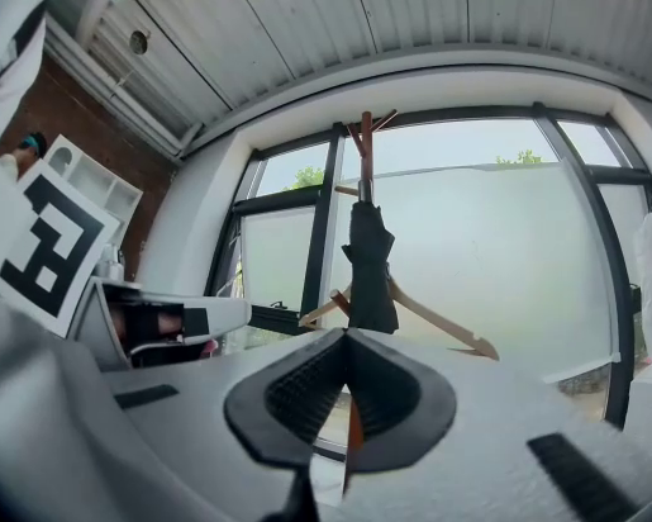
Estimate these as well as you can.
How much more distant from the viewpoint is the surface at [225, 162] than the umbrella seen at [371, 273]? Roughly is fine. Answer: About 112 centimeters further away.
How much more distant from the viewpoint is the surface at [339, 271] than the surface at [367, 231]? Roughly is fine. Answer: About 75 centimeters further away.
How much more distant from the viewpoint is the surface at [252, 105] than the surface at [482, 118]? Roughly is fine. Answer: About 46 centimeters further away.
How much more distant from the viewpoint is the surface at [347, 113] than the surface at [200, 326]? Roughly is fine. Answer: About 110 centimeters further away.
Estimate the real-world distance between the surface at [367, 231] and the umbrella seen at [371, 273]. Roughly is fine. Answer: Roughly 7 centimeters.
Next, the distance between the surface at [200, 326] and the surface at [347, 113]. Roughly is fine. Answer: Looks like 164 centimeters.
